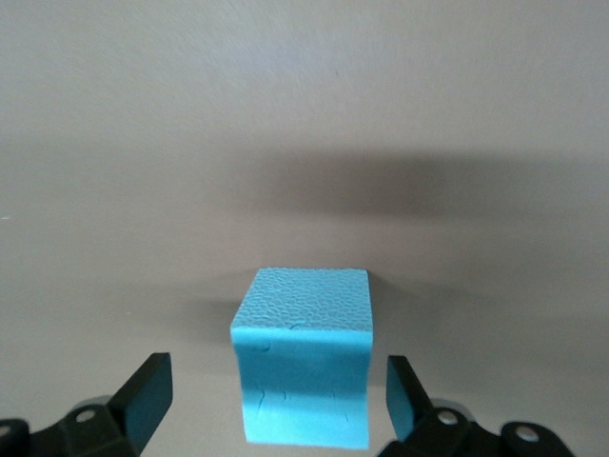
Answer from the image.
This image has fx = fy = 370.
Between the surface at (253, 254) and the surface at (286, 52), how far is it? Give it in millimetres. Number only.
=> 107
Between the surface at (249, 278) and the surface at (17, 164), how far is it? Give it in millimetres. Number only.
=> 146
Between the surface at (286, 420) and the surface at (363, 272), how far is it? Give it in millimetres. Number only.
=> 84
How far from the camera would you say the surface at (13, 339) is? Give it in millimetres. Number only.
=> 248
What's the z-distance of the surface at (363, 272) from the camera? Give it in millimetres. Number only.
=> 204
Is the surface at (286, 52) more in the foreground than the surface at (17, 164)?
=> yep
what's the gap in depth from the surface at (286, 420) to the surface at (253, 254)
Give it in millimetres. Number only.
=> 38
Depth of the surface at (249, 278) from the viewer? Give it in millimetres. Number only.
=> 215
